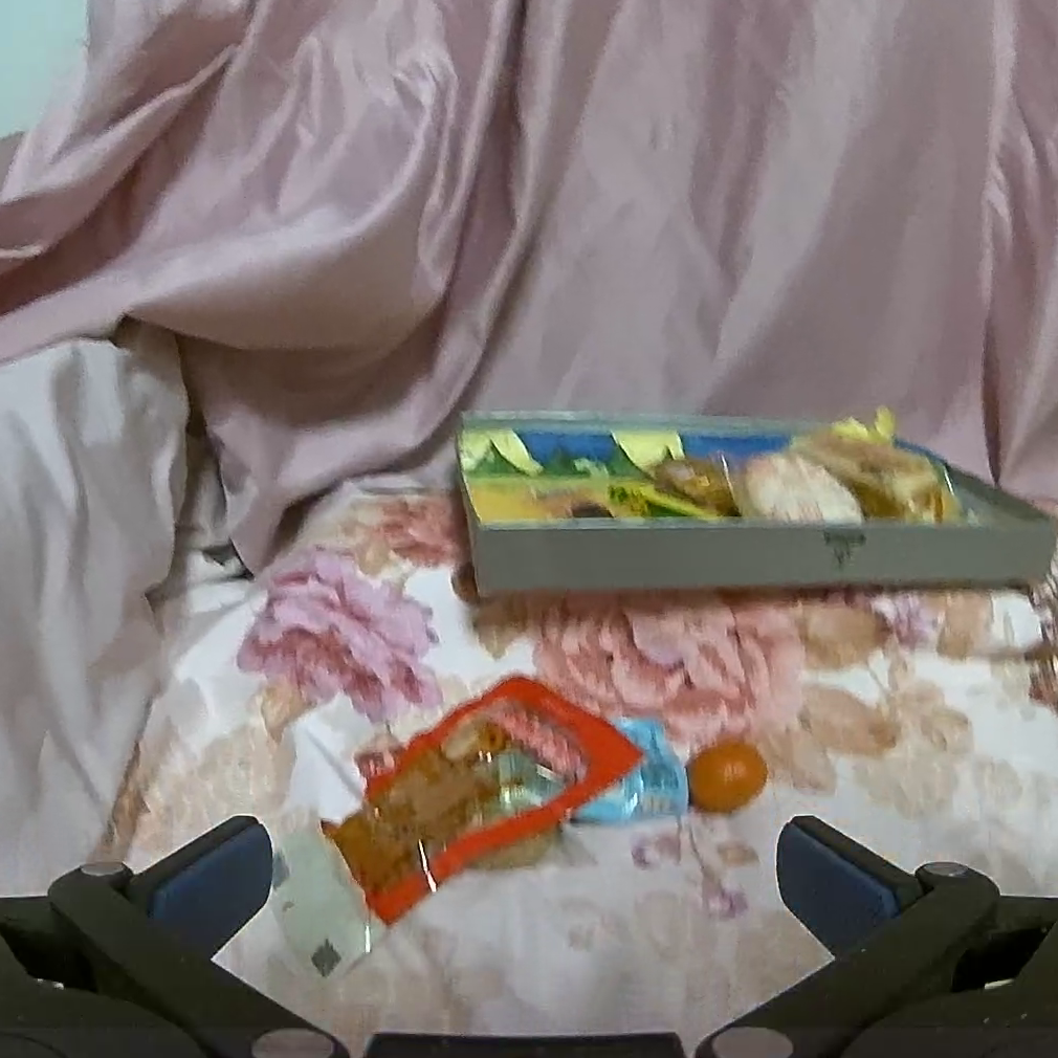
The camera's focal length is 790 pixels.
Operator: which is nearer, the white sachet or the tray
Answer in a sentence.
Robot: For the white sachet versus the tray, closer to the camera is the white sachet.
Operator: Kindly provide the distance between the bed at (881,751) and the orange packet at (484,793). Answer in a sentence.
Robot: The straight-line distance between the bed and the orange packet is 8.3 inches.
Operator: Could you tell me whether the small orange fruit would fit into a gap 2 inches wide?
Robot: Yes.
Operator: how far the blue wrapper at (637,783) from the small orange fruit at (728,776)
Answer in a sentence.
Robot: The real-world distance between the blue wrapper and the small orange fruit is approximately 1.6 inches.
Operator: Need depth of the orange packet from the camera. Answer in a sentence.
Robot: The distance between the camera and the orange packet comes out to 11.9 inches.
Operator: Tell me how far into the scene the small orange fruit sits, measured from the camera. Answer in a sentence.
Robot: The camera sees the small orange fruit at a depth of 13.2 inches.
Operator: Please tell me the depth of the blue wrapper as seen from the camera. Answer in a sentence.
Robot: From the lens, the blue wrapper is about 13.2 inches away.
